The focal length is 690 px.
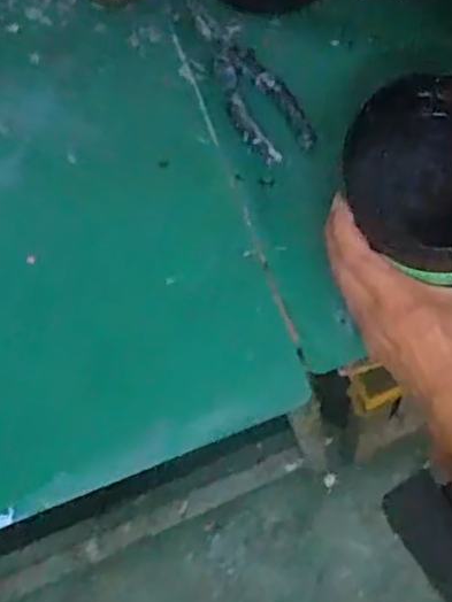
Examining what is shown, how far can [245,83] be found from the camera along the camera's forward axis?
56.3 centimetres

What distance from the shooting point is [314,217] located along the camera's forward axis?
1.703 ft

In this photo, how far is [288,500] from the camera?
3.981ft

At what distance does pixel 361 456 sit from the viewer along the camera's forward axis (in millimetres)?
1195

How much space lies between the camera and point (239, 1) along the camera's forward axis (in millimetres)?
604

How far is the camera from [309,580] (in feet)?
3.90

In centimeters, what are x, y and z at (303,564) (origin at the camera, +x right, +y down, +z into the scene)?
(13.6, 43.8, 119.6)

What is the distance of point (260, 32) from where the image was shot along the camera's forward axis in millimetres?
598

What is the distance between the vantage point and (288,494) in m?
1.21

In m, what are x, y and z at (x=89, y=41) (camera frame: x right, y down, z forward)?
(-0.113, -0.222, 0.597)

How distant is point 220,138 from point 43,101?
15.5cm

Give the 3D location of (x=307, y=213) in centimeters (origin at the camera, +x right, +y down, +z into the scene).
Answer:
(6.4, -6.8, 52.0)

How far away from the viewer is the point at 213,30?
59.5 cm
